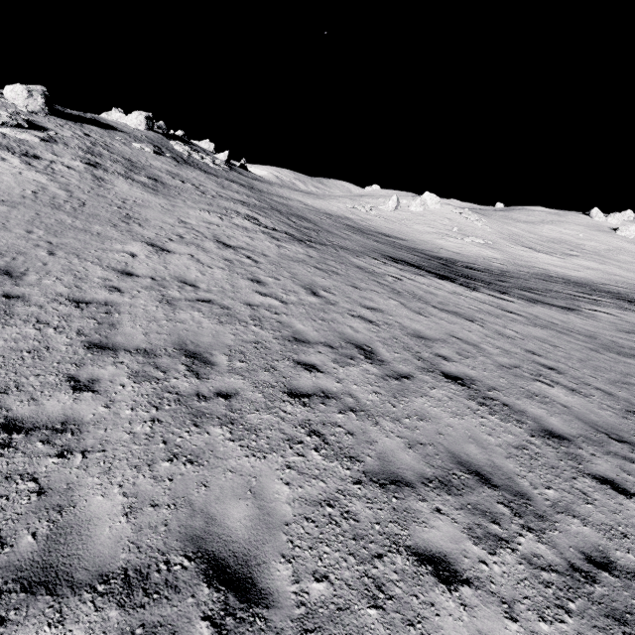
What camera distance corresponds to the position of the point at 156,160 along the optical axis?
31469 millimetres

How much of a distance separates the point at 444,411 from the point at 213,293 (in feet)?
23.1

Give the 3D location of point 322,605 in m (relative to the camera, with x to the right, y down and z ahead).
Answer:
(0.05, 2.87, 3.16)

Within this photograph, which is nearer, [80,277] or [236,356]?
[236,356]

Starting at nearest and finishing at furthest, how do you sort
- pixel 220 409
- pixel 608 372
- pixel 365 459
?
pixel 365 459 → pixel 220 409 → pixel 608 372

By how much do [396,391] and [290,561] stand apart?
160 inches

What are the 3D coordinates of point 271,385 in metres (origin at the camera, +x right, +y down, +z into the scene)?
(-0.90, 1.32, 6.17)

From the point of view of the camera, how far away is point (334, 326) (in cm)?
920

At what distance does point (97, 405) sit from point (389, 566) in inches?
183

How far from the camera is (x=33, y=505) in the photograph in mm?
3479

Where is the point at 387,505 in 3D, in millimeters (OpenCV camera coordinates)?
(948, 2547, 4301)

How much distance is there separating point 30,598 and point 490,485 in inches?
223

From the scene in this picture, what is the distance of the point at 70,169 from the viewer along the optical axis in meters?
19.9

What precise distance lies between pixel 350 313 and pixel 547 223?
73426 millimetres

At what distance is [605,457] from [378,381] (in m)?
4.52

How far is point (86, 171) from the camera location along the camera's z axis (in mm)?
20562

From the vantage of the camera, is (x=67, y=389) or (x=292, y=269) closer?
(x=67, y=389)

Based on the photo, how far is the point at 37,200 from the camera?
45.5ft

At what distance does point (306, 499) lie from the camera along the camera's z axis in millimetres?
4156

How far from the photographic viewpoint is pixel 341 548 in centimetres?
369

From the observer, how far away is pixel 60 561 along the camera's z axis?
10.1 ft

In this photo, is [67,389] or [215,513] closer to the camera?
[215,513]

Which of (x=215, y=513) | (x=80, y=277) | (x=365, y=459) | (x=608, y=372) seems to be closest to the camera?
(x=215, y=513)
